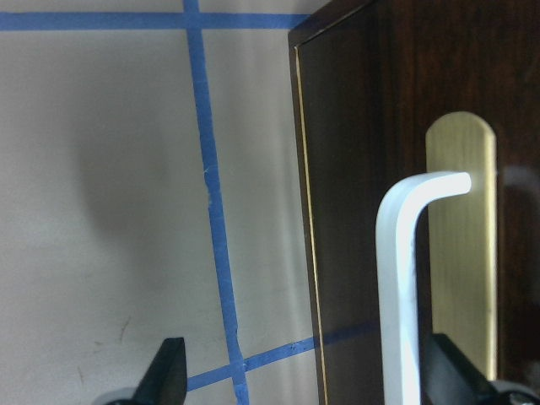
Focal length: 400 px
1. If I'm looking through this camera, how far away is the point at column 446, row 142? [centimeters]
The depth is 16.6cm.
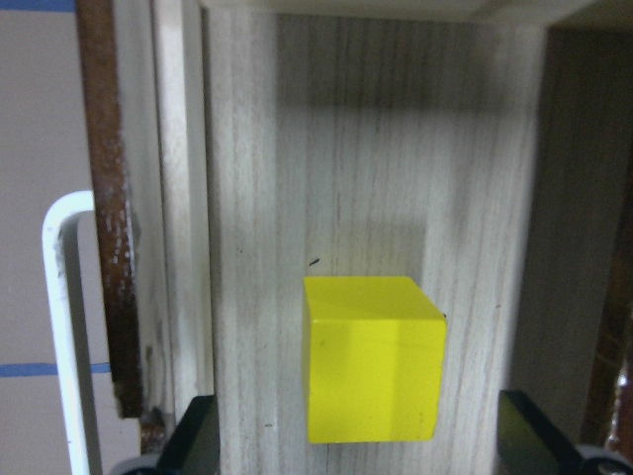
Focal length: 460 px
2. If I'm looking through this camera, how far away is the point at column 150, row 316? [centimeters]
The depth is 14.4cm.
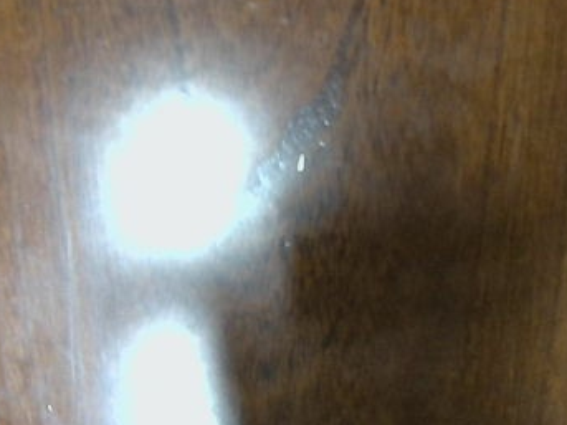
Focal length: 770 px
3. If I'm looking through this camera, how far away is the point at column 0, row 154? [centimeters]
The depth is 21.3cm.
